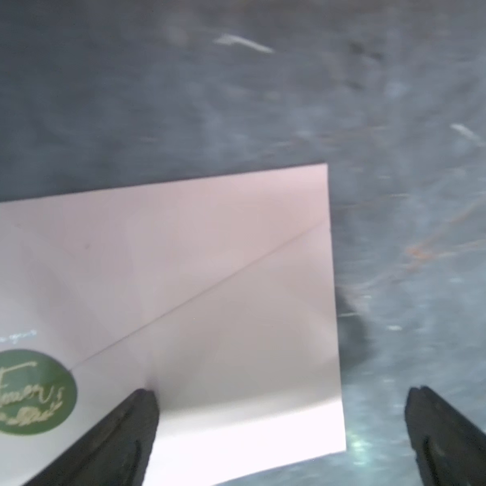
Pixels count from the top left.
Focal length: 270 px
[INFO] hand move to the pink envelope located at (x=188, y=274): 30 mm left, 39 mm up, 13 mm forward
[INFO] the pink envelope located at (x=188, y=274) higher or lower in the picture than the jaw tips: higher
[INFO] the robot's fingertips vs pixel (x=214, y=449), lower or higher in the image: higher
